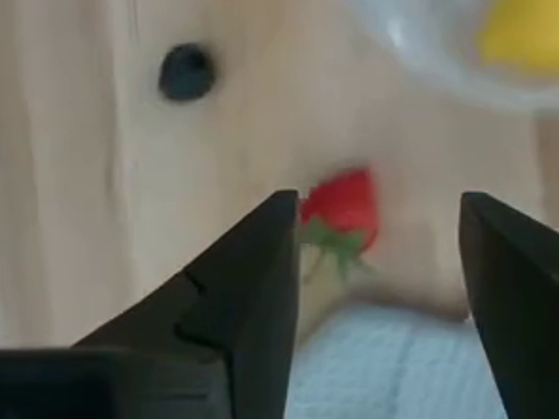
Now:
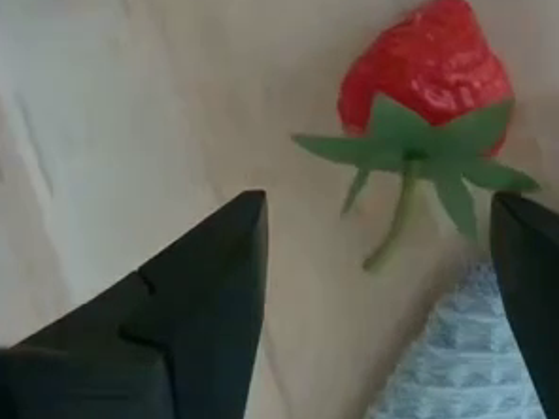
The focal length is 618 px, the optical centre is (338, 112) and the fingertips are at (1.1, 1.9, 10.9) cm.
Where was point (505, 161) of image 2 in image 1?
[371, 254]
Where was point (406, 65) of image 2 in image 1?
[330, 202]
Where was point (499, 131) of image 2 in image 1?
[369, 240]
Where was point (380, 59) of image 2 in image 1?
[319, 197]
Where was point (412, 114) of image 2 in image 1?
[328, 224]
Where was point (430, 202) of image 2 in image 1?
[332, 265]
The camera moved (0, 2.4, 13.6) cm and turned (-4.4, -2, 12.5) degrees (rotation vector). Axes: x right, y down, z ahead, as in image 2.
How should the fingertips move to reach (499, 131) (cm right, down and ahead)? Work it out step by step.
Match in image 1: (369, 240)
Lens distortion: small
With the camera's turn undone = (369, 240) rotated by (4.4, 2, -12.5) degrees = (412, 180)
Shift in x = 412 − 499 = -87 px
Pixels from centre = 412 − 338 = 74 px
Depth = (focal length × move right − pixels from centre × move ahead) / shift = (618 × 0 − 74 × 13.6) / (-87) = (0 − 1006.4) / (-87) = -1006.4 / (-87) = 11.6 cm
Right of the camera = (x − centre x) × depth / focal length = (499 − 338) × 11.6 / 618 = 3.0 cm
Down from the camera = (y − centre y) × depth / focal length = (131 − 112) × 11.6 / 618 = 0.4 cm
Offset = (right, down, depth) − fingertips = (3.0, 0.4, 11.6) − (1.1, 1.9, 10.9) = (1.9, -1.5, 0.7) cm
If I closed now, would that point be between the fingertips? maybe
